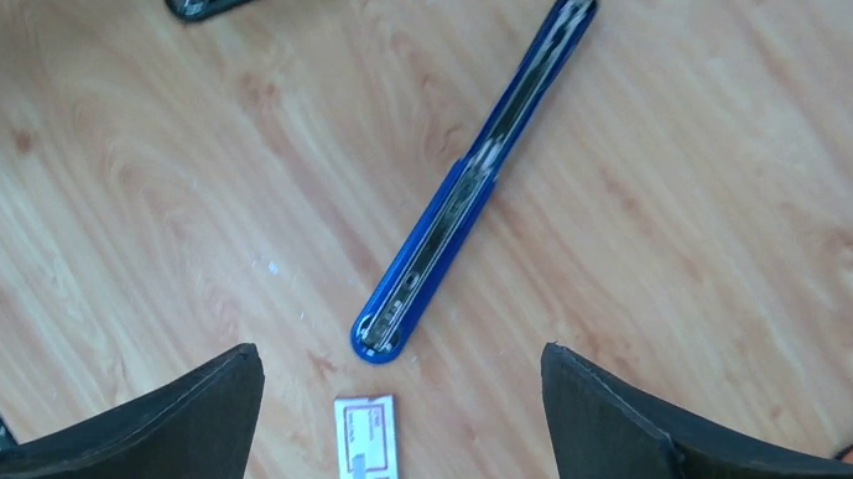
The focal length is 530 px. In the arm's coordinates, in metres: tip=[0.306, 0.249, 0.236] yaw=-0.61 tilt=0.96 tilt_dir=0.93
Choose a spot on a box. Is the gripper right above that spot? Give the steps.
Box: at (365, 426)
Spot straight below the gripper: (384, 345)
Error right in the picture ≈ -0.012 m
Error up in the picture ≈ -0.053 m
Picture right, in the arm's axes = (cos(yaw), sin(yaw)) = (cos(-0.61), sin(-0.61)) = (0.820, -0.573)
Picture up, in the arm's axes = (-sin(yaw), cos(yaw)) = (0.573, 0.820)
Move = error right · picture right + error up · picture up = -0.012 · (0.820, -0.573) + (-0.053) · (0.573, 0.820) = (-0.040, -0.037) m
Target = tip + move = (0.306, 0.249) + (-0.040, -0.037) = (0.266, 0.212) m
Length of the move = √((-0.040)² + (-0.037)²) = 0.054 m
Lined up (within 0.02 m)? 0.054 ≥ 0.02, so no
